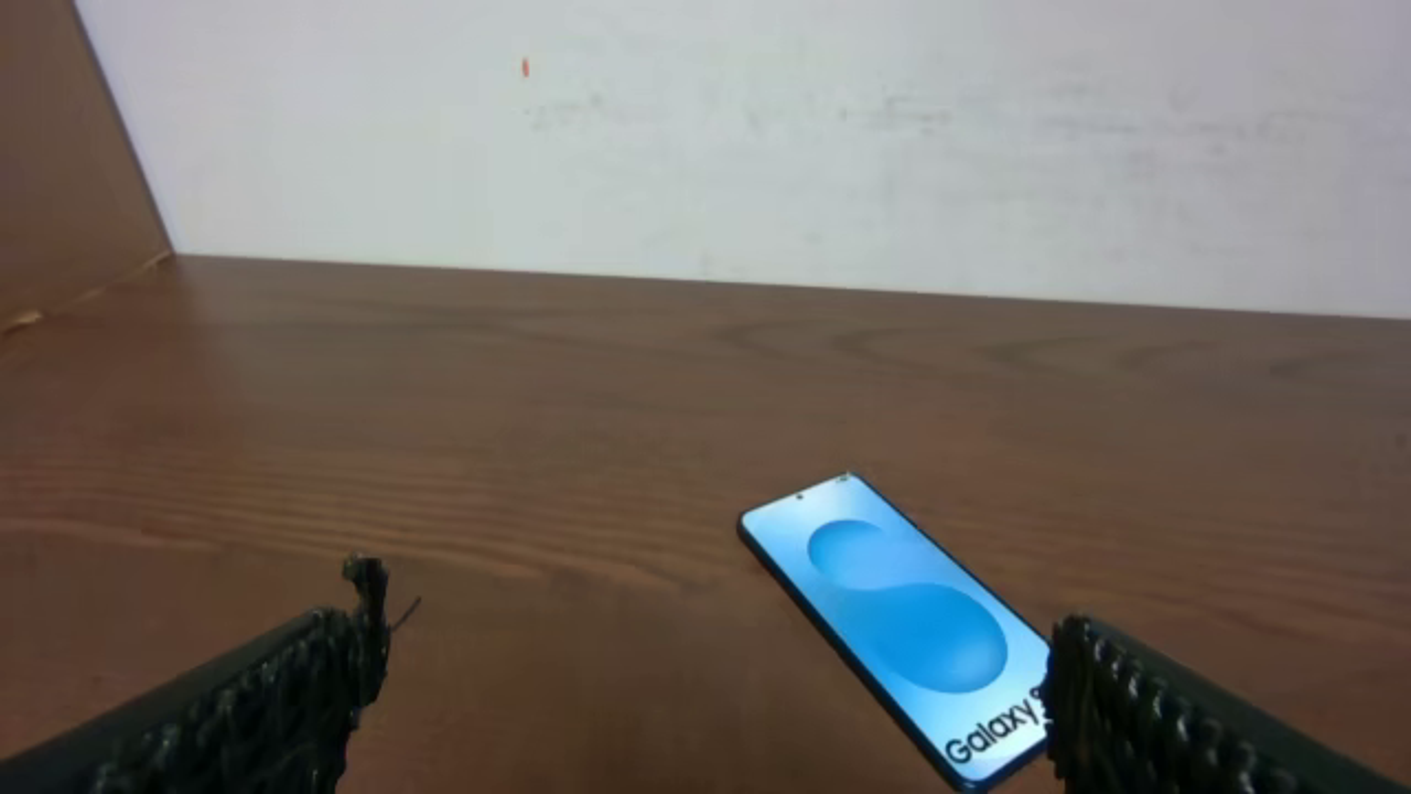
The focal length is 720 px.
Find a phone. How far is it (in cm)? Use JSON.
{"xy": [938, 647], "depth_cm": 28.5}
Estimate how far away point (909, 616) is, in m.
0.298
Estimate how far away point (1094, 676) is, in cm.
8.6
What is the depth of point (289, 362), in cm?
48.1
